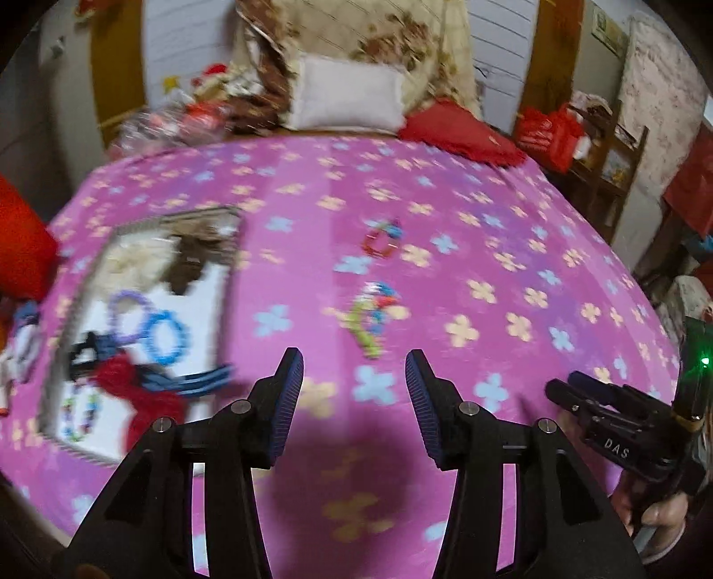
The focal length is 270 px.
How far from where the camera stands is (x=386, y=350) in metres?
0.25

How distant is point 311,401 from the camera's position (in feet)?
0.70

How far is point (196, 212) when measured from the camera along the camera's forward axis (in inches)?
12.96

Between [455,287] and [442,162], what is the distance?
44.1 cm

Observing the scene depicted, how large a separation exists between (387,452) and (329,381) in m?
0.08

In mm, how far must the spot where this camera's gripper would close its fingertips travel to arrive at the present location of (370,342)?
128

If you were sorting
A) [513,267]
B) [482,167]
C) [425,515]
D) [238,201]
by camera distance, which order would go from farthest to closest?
[482,167] > [238,201] > [513,267] > [425,515]

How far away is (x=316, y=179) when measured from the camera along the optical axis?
0.47 m

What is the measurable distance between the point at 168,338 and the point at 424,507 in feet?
0.93

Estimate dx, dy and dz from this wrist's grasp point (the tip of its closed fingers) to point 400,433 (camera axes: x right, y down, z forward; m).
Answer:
(0.040, 0.082, 0.070)

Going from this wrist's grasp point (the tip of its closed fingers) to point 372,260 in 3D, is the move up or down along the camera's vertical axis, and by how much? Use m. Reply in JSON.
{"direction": "up", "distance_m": 0.072}

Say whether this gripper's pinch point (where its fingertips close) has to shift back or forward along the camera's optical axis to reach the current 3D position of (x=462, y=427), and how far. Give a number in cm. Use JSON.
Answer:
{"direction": "back", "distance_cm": 6.1}

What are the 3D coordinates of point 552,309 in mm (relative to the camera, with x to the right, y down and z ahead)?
(276, 26, 306)

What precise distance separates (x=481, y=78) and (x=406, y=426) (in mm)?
1393

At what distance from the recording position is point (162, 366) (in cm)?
21.0

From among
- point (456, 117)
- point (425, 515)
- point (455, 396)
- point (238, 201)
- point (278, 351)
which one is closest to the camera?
point (455, 396)

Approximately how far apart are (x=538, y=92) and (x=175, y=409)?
1.72 m

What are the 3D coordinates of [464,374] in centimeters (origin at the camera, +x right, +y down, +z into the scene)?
(10.7, 8.0, 24.0)

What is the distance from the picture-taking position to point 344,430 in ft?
0.66

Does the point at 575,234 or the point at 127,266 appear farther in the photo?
the point at 575,234

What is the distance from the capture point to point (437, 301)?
0.982 ft

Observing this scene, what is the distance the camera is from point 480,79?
34.69 inches

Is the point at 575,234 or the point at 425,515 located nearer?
the point at 425,515

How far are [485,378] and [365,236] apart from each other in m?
0.24

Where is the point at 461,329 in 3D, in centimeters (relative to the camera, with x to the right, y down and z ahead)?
(11.6, 4.1, 27.5)

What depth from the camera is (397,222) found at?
0.39 metres
